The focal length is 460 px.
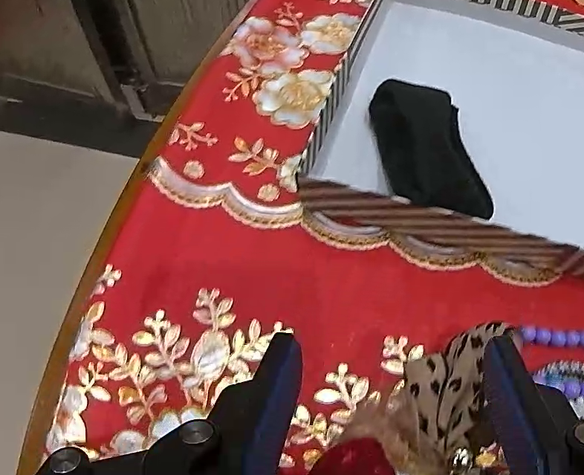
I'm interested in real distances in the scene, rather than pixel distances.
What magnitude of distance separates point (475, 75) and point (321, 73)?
0.377 ft

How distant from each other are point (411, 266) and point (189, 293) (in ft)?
0.404

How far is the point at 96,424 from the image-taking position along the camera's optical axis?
0.216m

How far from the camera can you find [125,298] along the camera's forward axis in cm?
24.4

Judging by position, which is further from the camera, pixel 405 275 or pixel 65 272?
pixel 65 272

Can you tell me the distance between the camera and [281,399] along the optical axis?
0.103 metres

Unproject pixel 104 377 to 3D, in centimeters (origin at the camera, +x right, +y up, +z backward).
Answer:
(-10.5, -7.3, -22.7)

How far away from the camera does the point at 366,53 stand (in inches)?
12.48

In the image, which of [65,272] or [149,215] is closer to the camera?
[149,215]

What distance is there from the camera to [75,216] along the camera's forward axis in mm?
1288

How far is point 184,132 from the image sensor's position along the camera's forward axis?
285 mm

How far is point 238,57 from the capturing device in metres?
0.317

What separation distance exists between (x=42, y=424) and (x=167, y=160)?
0.173 meters

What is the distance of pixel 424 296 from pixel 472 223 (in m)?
0.048

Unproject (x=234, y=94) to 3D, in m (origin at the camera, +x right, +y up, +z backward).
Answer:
(-0.042, 0.097, -0.305)

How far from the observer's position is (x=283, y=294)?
24.5 cm

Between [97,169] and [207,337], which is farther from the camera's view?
[97,169]

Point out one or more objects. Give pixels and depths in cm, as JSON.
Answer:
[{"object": "leopard-print fabric bow", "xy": [456, 422], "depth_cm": 18.0}]
